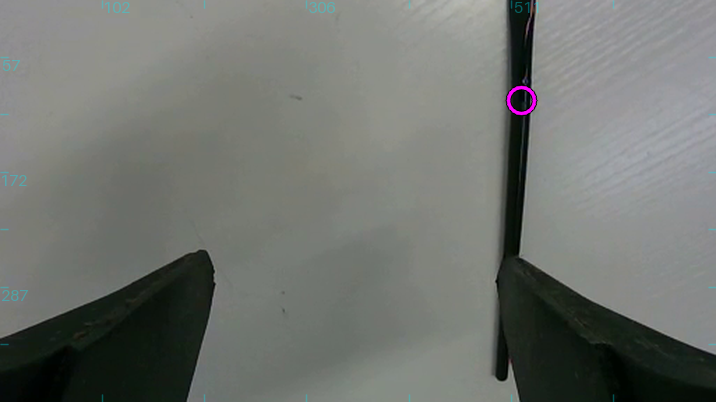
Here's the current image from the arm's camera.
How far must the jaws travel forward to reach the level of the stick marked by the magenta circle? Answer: 8.0 cm.
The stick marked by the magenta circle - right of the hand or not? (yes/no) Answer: Yes.
